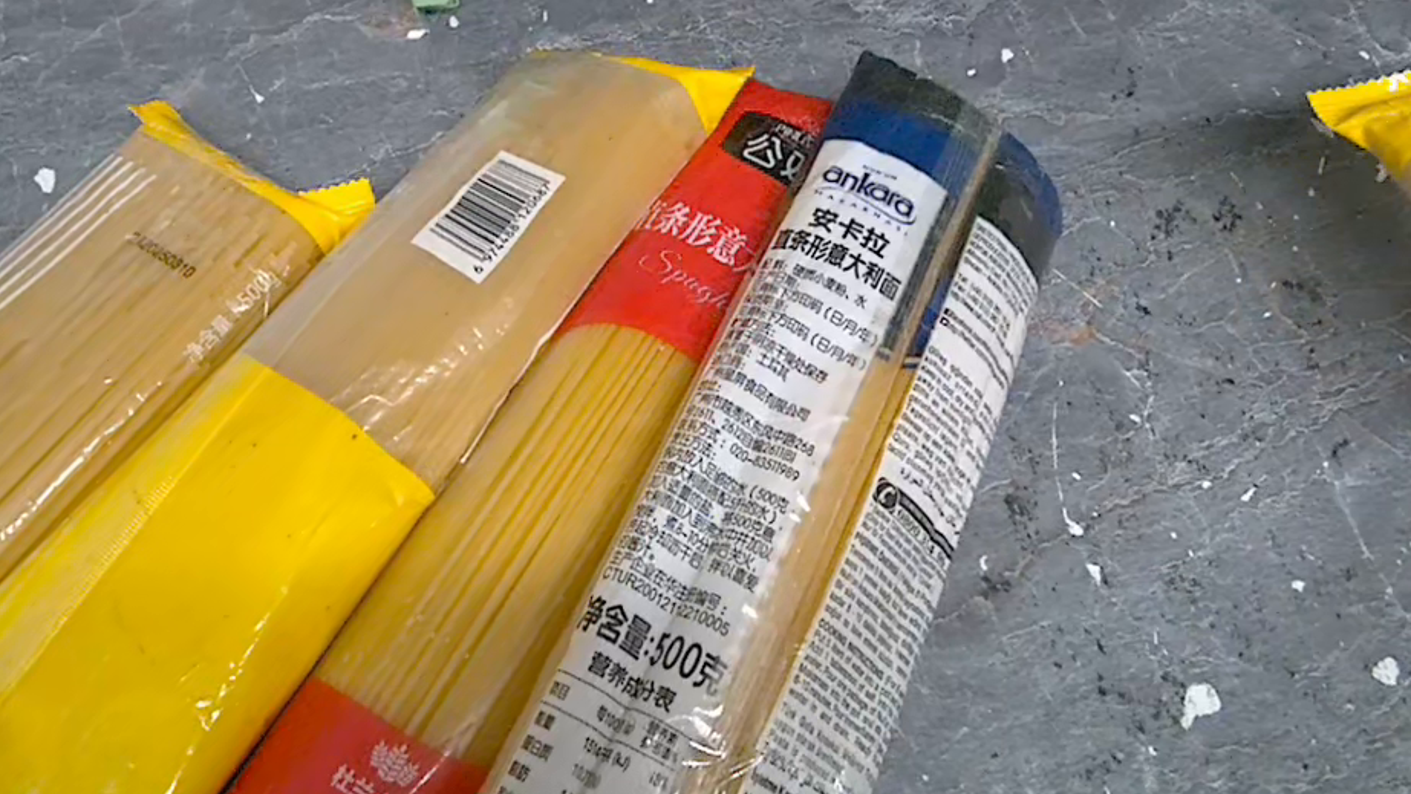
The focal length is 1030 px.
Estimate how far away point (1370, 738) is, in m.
0.26
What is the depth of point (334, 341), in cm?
26.4
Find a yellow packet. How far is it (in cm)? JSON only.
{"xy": [58, 754], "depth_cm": 22.3}
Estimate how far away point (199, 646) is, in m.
0.23
